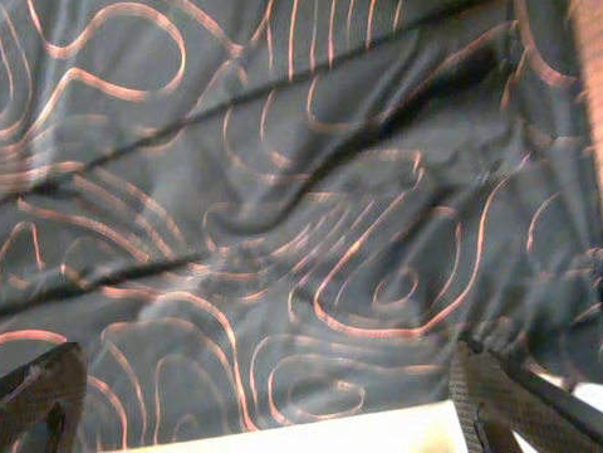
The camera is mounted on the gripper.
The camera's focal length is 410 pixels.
The picture puts the surface at (423, 59) at a depth of 18 cm.
From the viewpoint of this photo, the surface at (573, 229) is 19 cm away.
As far as I can tell, the surface at (516, 64) is 17 cm from the camera.
